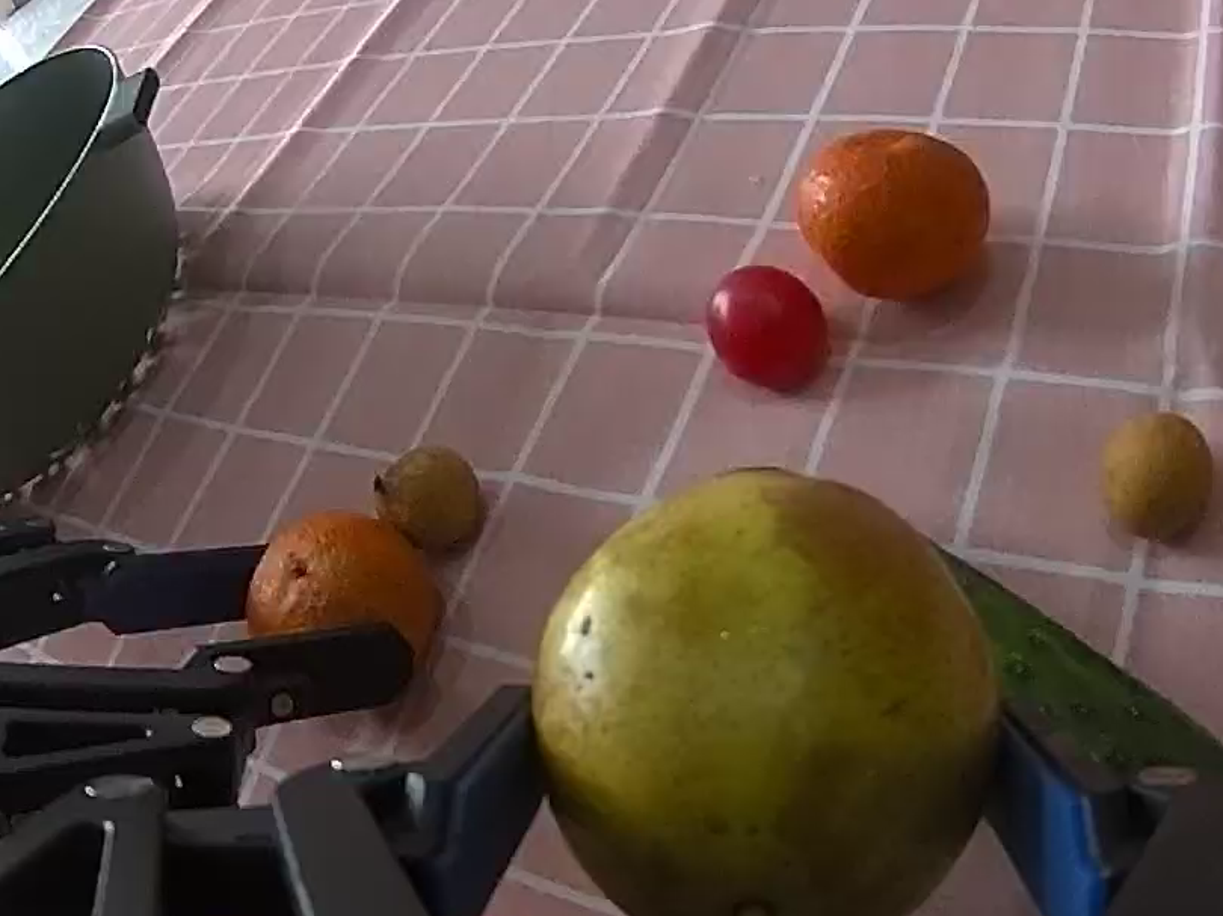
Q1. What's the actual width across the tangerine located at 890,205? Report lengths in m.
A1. 0.046 meters

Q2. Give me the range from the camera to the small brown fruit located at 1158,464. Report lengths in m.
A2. 0.221 meters

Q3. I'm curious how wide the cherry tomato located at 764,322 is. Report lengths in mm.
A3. 31 millimeters

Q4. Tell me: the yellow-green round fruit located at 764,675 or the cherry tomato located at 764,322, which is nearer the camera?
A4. the yellow-green round fruit

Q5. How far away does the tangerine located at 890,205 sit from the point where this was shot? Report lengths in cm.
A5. 26.0 centimeters

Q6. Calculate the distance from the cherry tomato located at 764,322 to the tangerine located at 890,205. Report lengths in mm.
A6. 41 millimeters

